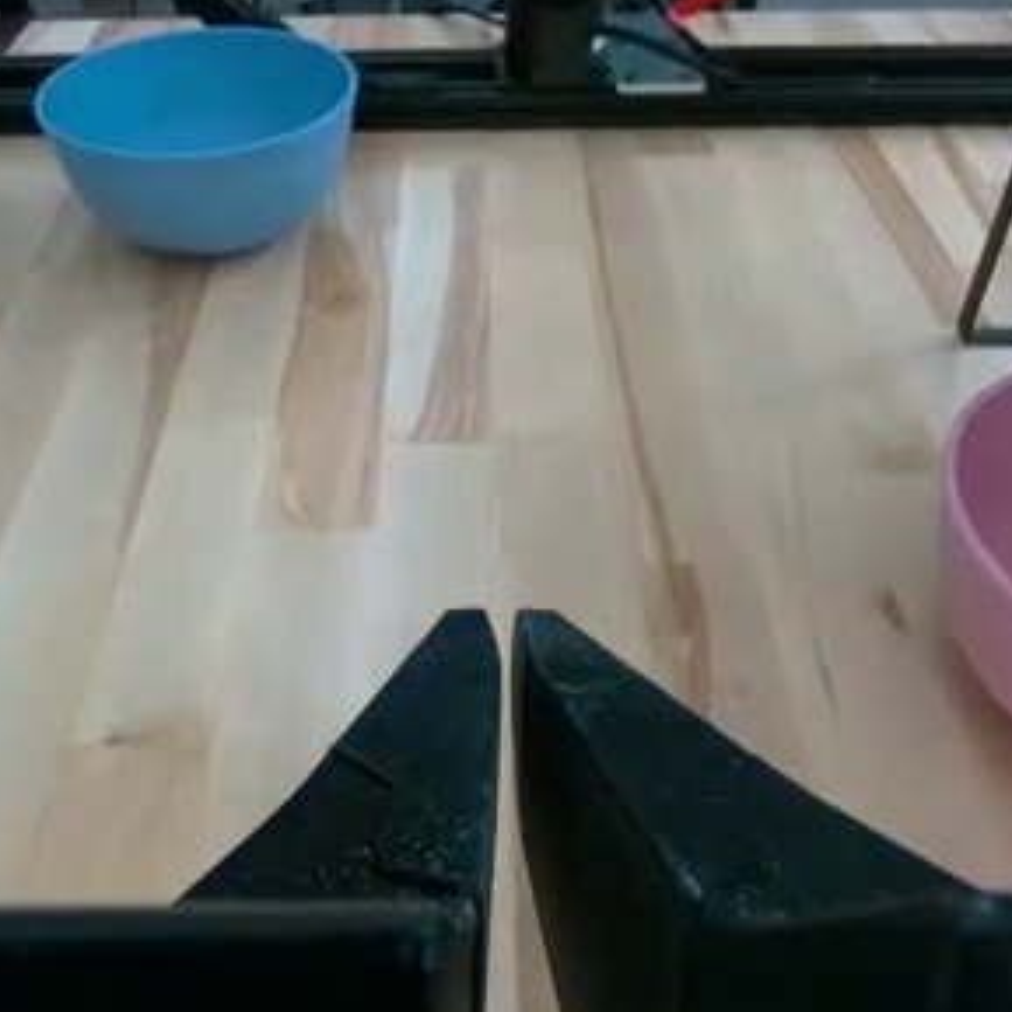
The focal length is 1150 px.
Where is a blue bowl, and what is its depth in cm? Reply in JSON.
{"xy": [190, 117], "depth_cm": 58.9}
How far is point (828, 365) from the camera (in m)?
0.47
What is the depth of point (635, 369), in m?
0.47
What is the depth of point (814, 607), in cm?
37.3
